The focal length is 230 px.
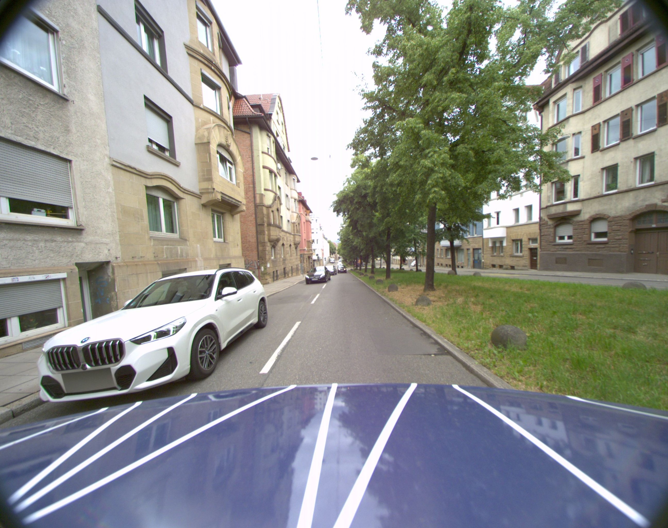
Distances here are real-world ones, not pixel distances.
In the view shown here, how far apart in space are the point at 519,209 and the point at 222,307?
30.1m

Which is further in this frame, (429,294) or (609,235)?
(609,235)

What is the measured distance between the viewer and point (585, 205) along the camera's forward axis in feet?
57.4

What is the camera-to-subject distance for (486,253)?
29.6 meters

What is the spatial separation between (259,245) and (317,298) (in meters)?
11.4

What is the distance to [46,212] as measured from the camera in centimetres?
634

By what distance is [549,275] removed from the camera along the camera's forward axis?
17953 mm

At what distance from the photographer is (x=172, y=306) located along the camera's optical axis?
16.6 feet

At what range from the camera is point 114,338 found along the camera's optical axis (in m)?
2.88

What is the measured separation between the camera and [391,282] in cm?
1456

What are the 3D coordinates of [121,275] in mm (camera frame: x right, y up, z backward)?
(-6366, -262, -6994)

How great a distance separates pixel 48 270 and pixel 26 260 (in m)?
0.41

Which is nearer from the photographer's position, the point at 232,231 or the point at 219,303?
the point at 219,303

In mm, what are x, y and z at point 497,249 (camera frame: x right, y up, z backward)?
(19456, 2076, -28204)

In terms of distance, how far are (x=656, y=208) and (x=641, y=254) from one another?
2903 millimetres

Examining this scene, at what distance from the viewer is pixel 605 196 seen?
52.7 feet

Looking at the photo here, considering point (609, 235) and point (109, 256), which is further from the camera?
point (609, 235)

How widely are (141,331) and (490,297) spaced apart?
8939 millimetres

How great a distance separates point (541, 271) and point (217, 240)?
26713 millimetres

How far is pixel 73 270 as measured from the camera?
599 cm

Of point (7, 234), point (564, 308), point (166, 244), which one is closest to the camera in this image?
point (7, 234)

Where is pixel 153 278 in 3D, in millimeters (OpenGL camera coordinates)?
(-6339, -399, -8178)

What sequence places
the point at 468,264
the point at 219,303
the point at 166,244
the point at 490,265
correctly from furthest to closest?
the point at 468,264 > the point at 490,265 > the point at 166,244 > the point at 219,303
